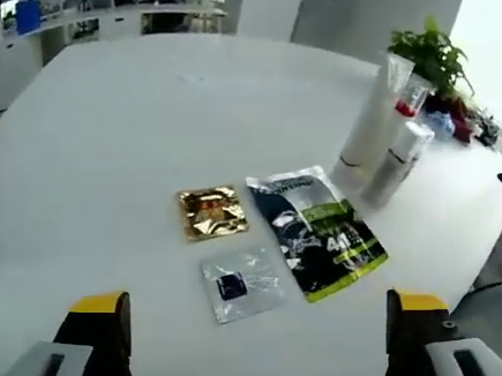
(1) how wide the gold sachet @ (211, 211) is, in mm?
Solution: Approx. 63 millimeters.
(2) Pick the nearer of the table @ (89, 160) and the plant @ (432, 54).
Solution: The table.
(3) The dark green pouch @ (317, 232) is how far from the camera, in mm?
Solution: Approx. 256 millimeters.
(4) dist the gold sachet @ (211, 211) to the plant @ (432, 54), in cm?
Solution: Approx. 99.4 centimeters.
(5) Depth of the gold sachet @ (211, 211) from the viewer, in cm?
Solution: Approx. 25.5 centimeters.
